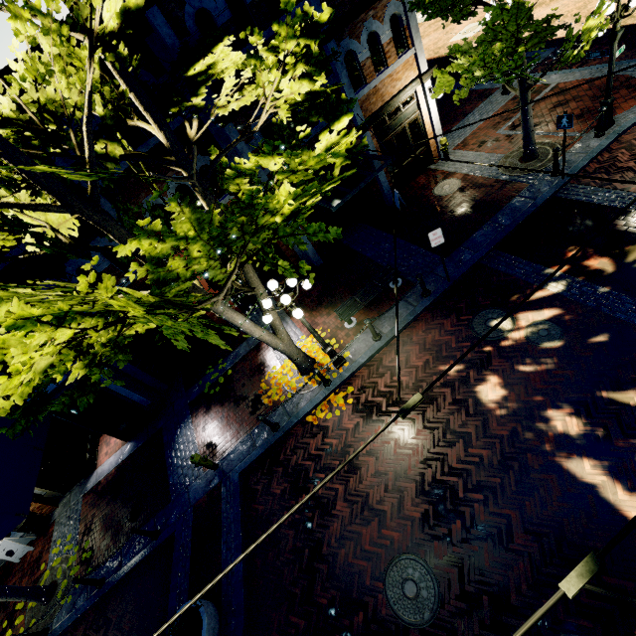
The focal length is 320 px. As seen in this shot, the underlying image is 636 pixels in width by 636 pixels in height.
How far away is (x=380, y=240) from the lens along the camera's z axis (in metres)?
12.3

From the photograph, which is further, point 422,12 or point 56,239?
point 422,12

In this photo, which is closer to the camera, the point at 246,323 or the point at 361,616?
the point at 361,616

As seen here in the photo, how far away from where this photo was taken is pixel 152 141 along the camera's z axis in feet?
30.3

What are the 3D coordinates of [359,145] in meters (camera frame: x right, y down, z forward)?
(0.69, -2.88, 5.32)

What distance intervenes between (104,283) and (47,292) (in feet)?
4.49

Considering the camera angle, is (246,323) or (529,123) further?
(529,123)

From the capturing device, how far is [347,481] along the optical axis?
298 inches

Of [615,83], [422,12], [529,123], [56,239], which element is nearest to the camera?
[56,239]

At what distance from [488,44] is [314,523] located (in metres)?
13.0

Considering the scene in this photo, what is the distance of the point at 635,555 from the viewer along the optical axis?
4.85 metres

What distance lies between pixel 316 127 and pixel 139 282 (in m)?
8.01

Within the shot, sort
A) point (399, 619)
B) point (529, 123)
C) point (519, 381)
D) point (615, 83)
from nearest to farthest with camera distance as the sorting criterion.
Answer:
point (399, 619) < point (519, 381) < point (529, 123) < point (615, 83)

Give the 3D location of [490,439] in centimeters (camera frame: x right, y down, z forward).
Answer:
(362, 255, 667)

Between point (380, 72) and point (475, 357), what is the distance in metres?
10.1

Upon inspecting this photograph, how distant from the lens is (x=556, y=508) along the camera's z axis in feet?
18.3

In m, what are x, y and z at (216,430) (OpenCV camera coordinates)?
(-3.35, 3.71, 10.45)

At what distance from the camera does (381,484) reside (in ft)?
23.5

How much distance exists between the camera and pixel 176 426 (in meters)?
11.5

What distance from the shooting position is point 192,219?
486 centimetres

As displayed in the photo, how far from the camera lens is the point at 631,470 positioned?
5406 millimetres

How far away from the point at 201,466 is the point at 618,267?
12.4 meters

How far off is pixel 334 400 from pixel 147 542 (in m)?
6.70
